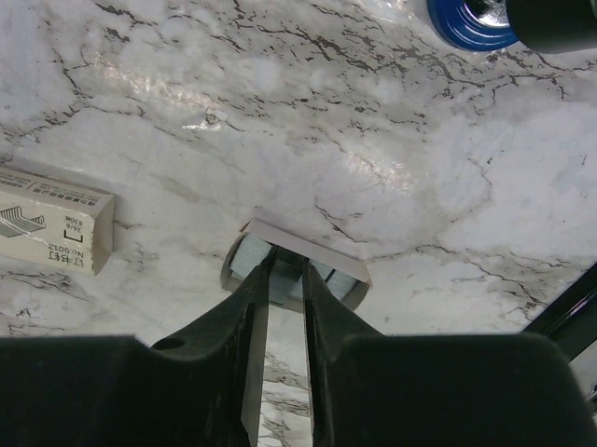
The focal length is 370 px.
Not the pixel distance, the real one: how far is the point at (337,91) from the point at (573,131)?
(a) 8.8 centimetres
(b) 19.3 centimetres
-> a
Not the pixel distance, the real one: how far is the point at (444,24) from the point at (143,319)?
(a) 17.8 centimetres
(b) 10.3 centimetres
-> a
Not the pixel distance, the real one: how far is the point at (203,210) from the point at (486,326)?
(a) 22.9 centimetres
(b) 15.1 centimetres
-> b
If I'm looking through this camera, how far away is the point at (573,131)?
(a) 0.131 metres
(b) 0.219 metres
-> a
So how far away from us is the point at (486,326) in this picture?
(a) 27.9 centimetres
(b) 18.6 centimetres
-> b
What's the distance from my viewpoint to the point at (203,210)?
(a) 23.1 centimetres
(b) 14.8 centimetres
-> b
